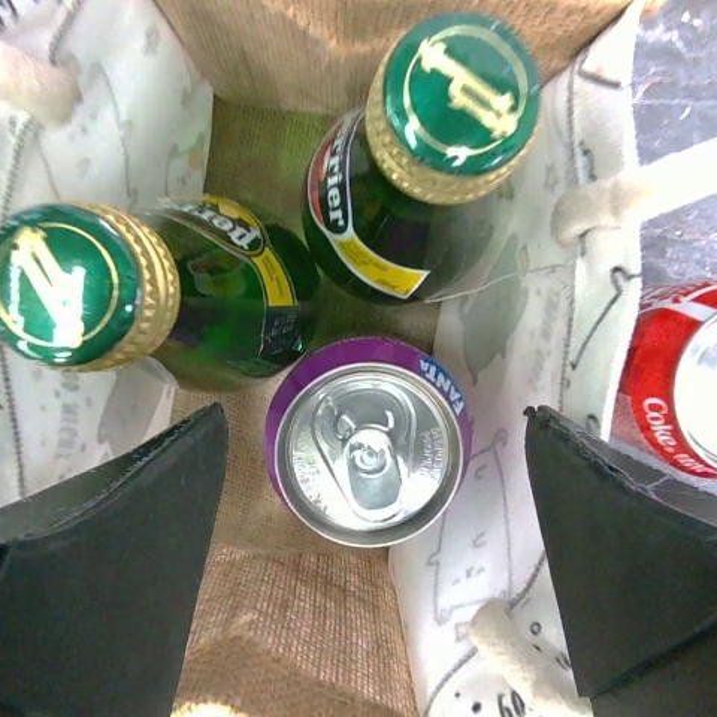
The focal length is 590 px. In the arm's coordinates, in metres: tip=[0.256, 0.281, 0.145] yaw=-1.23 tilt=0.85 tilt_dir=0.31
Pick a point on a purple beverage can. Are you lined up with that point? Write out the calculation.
Purple beverage can: at (368, 418)
Spot straight below the gripper: (373, 417)
Offset right in the image ~ -0.002 m
Offset up in the image ~ 0.000 m
Image right, in the arm's axes = (cos(yaw), sin(yaw)) = (cos(-1.23), sin(-1.23)) = (0.334, -0.942)
Image up, in the arm's axes = (-sin(yaw), cos(yaw)) = (0.942, 0.334)
Move = offset right * image right + offset up * image up = -0.002 * (0.334, -0.942) + 0.000 * (0.942, 0.334) = (-0.001, 0.002) m
New position = tip + move = (0.256, 0.281) + (-0.001, 0.002) = (0.255, 0.283) m
Length of the move = sqrt((-0.001)**2 + 0.002**2) = 0.002 m
Lined up (within 0.02 m)? 0.002 < 0.02, so yes
